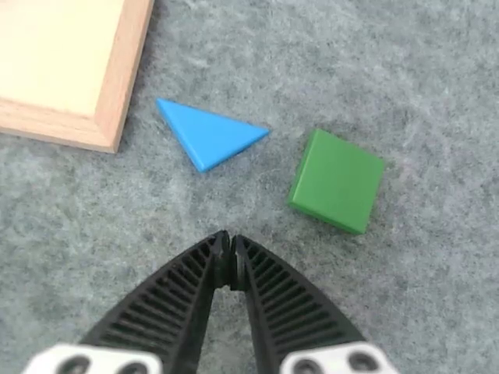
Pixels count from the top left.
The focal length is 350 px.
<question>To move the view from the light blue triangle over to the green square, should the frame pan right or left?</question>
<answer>right</answer>
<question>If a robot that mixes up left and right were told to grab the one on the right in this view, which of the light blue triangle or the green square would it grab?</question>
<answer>the light blue triangle</answer>
